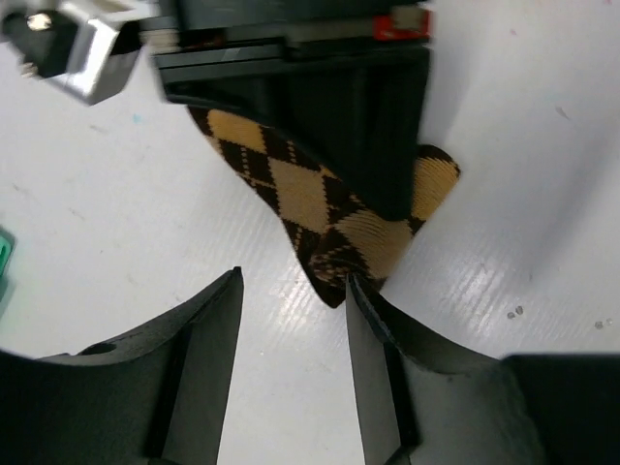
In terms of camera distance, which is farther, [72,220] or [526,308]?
[72,220]

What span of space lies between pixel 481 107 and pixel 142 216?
227 mm

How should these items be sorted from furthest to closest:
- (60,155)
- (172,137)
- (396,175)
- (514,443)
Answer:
(60,155) → (172,137) → (396,175) → (514,443)

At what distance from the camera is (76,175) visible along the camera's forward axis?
0.912 feet

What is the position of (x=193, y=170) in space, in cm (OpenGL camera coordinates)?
(-7.7, 4.3, -25.3)

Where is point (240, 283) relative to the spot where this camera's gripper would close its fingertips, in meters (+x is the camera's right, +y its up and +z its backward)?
(-0.020, -0.001, 0.005)

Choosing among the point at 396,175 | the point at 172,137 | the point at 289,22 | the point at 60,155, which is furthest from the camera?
the point at 60,155

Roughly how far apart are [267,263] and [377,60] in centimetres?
14.6

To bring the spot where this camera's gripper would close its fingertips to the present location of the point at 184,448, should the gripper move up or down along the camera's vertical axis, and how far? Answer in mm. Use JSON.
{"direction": "down", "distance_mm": 30}

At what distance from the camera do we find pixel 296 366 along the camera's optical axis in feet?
0.80

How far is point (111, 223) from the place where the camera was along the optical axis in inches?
10.76

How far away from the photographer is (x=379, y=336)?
86 mm

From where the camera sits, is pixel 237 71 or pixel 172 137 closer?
pixel 237 71

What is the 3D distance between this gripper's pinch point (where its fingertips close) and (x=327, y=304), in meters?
0.08

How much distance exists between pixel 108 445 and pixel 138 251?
9.09 inches

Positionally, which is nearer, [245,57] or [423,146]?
[245,57]

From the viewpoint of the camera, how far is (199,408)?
9.2 centimetres

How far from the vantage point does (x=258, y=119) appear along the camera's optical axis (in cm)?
14.9

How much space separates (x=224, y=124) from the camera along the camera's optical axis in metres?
0.24

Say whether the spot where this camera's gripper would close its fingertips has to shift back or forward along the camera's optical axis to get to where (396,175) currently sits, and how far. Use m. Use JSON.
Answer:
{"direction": "forward", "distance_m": 0.021}

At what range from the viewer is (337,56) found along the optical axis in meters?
0.13

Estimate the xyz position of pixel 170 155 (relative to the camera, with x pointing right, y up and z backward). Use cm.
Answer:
(-9.4, 5.4, -25.7)

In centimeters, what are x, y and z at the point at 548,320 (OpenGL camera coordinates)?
(13.1, -4.6, -20.5)

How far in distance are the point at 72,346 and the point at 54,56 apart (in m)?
0.23

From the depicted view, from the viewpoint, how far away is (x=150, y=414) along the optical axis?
65 mm

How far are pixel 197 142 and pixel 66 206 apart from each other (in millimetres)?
120

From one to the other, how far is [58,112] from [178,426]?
0.29m
